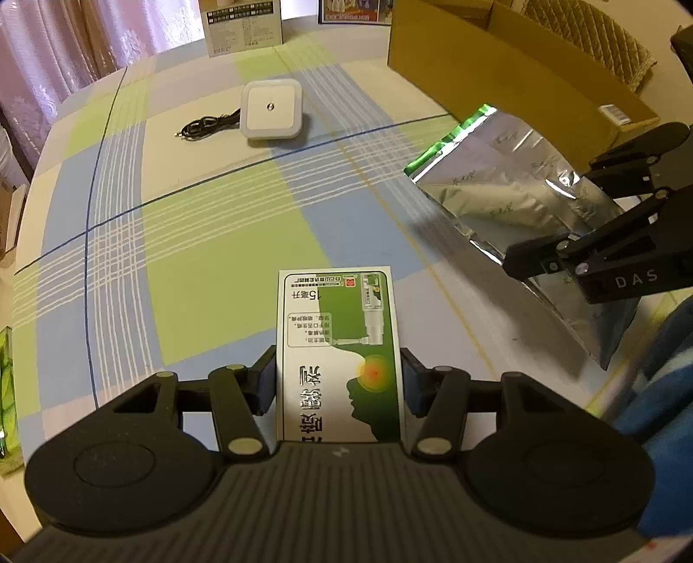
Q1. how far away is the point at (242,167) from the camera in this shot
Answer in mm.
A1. About 303 mm

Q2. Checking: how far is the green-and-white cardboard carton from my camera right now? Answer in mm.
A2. About 135 mm

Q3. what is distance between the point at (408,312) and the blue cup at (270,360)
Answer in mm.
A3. Not in frame

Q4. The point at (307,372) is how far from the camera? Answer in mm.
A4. About 130 mm

